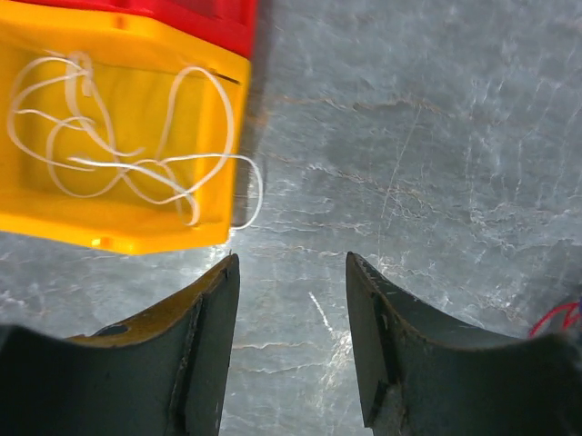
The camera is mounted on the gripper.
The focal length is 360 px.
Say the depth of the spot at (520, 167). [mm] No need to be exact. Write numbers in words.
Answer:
two hundred fifty millimetres
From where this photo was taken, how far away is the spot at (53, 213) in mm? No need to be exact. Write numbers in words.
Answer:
two hundred eleven millimetres
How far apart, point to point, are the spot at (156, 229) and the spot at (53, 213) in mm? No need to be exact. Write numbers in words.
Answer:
sixty-three millimetres
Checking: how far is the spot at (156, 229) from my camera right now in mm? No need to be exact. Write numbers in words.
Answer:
two hundred twelve millimetres
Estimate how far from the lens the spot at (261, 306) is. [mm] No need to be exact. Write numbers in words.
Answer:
two hundred seventy-four millimetres
